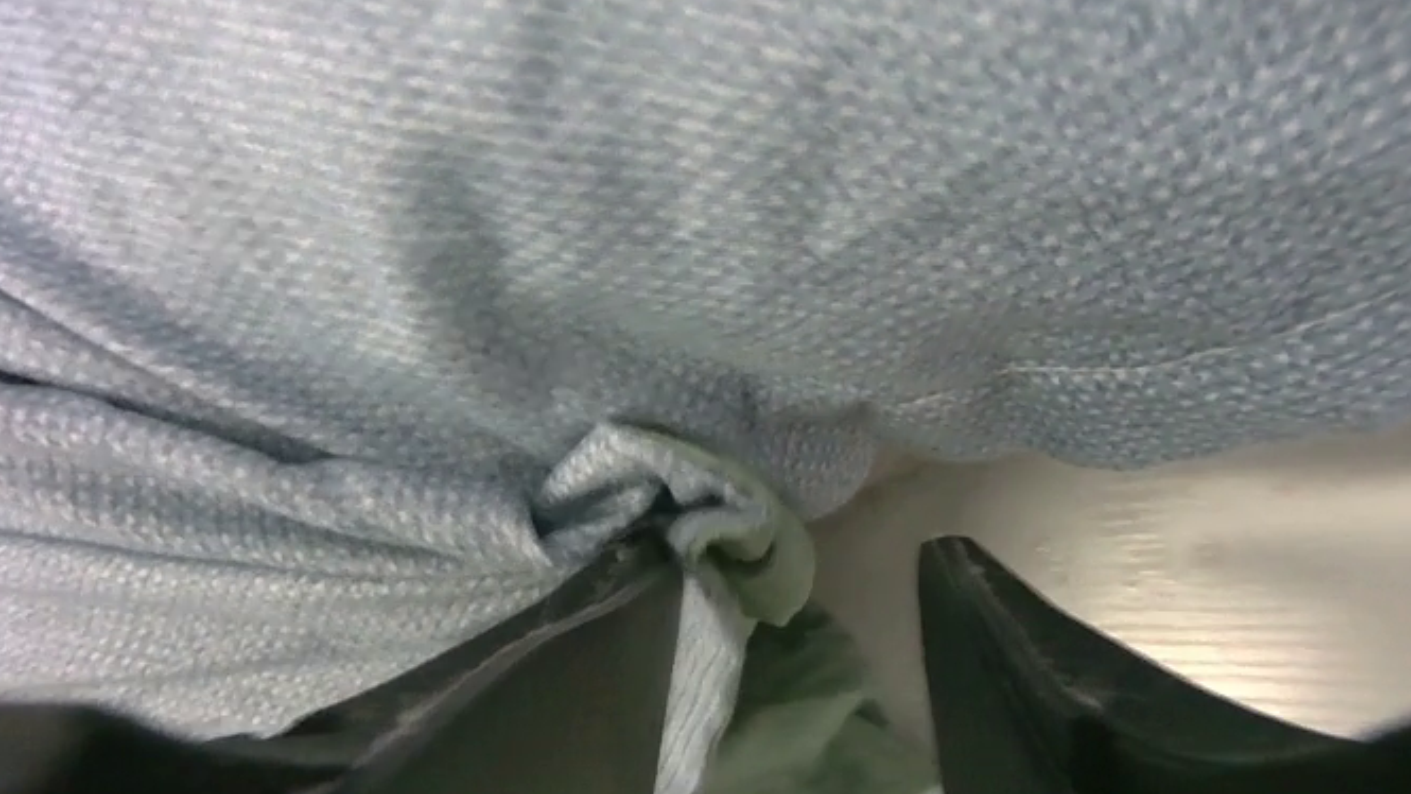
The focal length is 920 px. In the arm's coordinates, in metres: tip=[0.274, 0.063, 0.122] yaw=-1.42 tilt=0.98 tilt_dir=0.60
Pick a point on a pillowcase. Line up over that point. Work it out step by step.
Pillowcase: pixel (760, 542)
Going straight down, the gripper lands at: (1029, 495)
Offset right in the image ≈ -0.010 m
Offset up in the image ≈ 0.000 m
Image right, in the arm's axes = (cos(yaw), sin(yaw)) = (cos(-1.42), sin(-1.42)) = (0.150, -0.989)
Image up, in the arm's axes = (-sin(yaw), cos(yaw)) = (0.989, 0.150)
Move = offset right × image right + offset up × image up = -0.010 × (0.150, -0.989) + 0.000 × (0.989, 0.150) = (-0.002, 0.010) m
Goal = tip + move = (0.274, 0.063) + (-0.002, 0.010) = (0.272, 0.073) m
Length of the move = √((-0.002)² + 0.010²) = 0.010 m
Lined up before moving (within 0.02 m)? 0.010 < 0.02, so yes
